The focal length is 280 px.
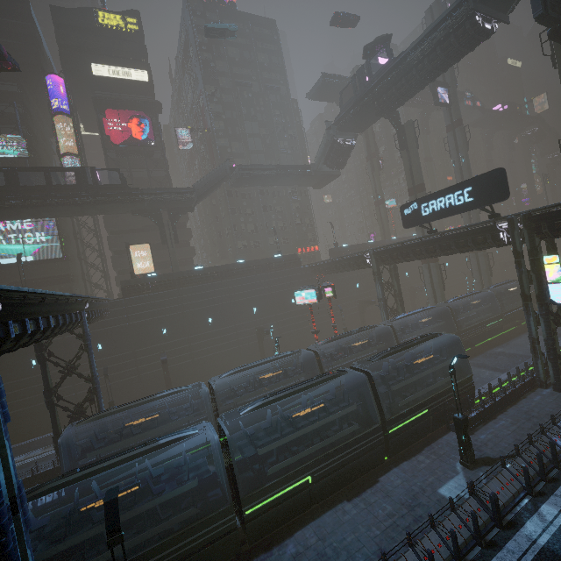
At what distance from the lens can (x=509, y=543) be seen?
1008 cm

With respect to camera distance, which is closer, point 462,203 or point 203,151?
point 462,203

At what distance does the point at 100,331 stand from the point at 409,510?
31.5 meters

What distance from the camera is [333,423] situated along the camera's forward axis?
16797 mm

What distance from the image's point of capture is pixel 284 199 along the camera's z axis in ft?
177

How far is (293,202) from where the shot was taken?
53469mm

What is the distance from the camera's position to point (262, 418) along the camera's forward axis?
19.2 m

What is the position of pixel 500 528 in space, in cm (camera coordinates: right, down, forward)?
(828, 934, 1058)

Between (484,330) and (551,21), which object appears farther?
(484,330)

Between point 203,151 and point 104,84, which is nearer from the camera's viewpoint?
point 104,84

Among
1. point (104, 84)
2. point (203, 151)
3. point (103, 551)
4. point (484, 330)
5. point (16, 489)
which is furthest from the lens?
point (203, 151)

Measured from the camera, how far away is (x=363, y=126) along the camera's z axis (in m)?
38.6

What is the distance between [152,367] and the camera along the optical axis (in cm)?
3244

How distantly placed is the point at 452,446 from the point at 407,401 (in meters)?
3.11

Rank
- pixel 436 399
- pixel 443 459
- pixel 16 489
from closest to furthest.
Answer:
pixel 16 489
pixel 443 459
pixel 436 399

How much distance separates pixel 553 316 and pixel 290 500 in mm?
20490

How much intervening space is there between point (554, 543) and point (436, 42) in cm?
3483

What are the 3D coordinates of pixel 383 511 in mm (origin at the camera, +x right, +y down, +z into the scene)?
(4518, 10132, 12305)

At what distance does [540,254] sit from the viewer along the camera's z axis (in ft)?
66.2

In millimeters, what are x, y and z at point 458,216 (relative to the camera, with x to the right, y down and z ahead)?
(47461, -16992, 75000)

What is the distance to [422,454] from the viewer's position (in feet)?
50.1

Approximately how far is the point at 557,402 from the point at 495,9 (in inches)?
1208

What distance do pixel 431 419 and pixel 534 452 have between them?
4.64m
